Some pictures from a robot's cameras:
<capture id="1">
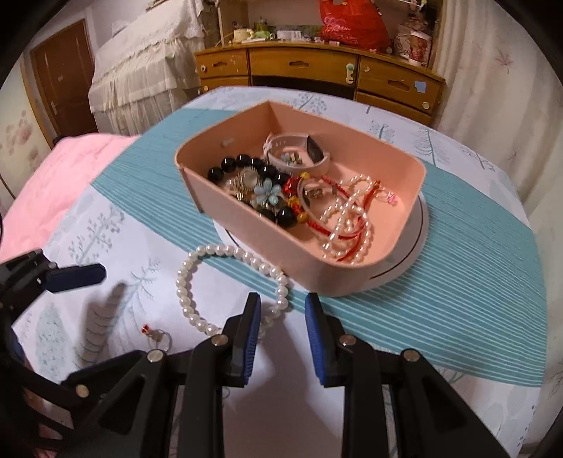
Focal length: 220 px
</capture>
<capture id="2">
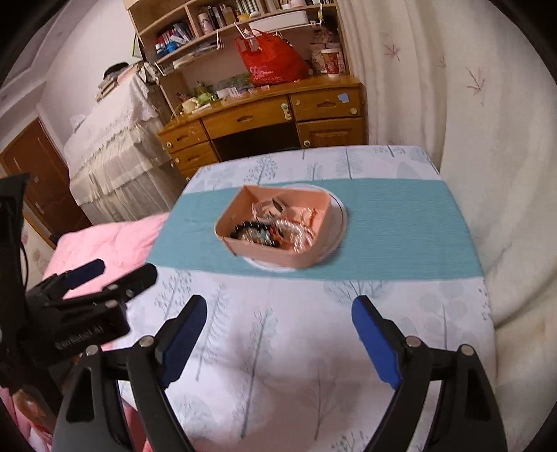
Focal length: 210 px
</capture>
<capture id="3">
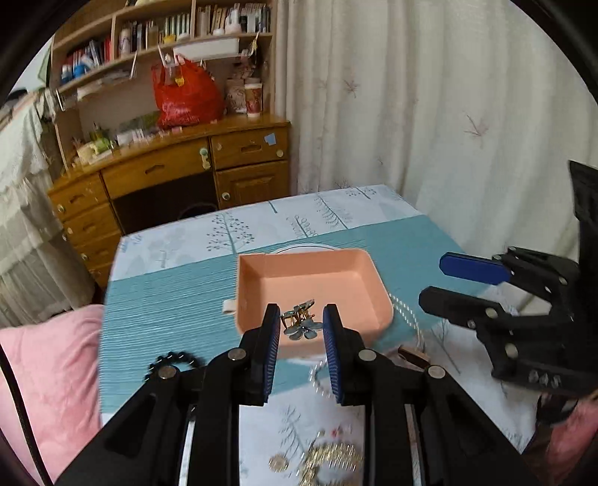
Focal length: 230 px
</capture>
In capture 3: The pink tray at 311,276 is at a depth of 335 mm.
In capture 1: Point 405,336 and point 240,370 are 107 mm apart.
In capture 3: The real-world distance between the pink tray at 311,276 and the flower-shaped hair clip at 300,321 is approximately 206 mm.
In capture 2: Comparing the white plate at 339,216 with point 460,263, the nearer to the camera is point 460,263.
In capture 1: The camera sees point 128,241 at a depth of 162 mm.
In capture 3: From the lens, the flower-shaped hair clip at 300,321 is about 129 mm away.
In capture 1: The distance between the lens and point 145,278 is 142 mm.
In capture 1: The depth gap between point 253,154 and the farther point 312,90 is 558 mm.
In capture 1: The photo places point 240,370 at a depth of 67 mm.
